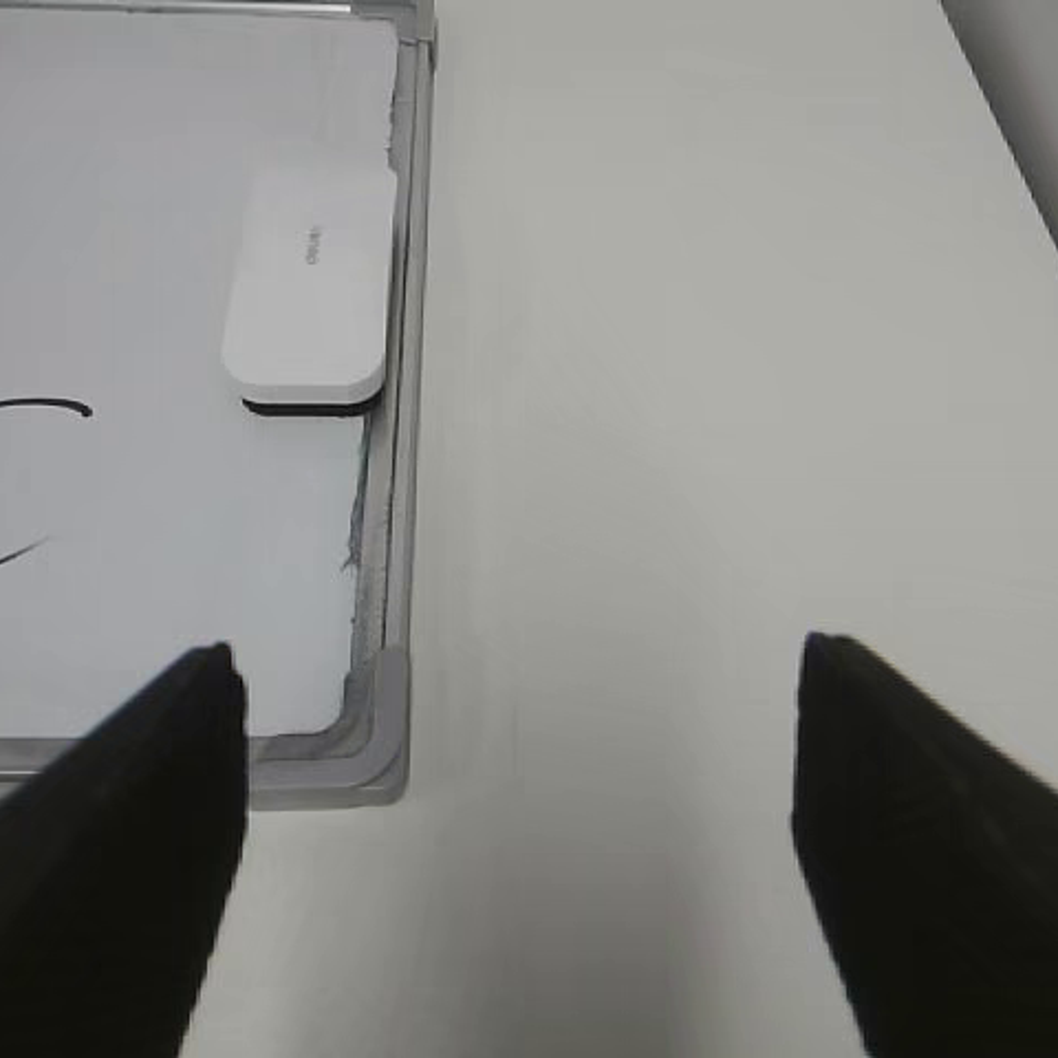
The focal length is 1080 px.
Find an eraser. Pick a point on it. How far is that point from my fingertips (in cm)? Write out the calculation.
Where the fingertips would meet: at (519, 715), depth ≈ 12.1 cm
Eraser: at (307, 287), depth ≈ 43.7 cm
Forward = object depth - fingertip depth = 43.7 - 12.1 = 31.6 cm
Right of the fingertips ≈ -8.9 cm
Down from the fingertips ≈ -10.7 cm
Straight-line distance = sqrt(forward^2 + right^2 + down^2) = sqrt(31.6^2 + (-8.9)^2 + (-10.7)^2) = 34.5 cm
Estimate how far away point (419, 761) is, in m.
0.346
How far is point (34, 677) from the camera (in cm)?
34.9
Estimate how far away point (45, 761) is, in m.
0.333
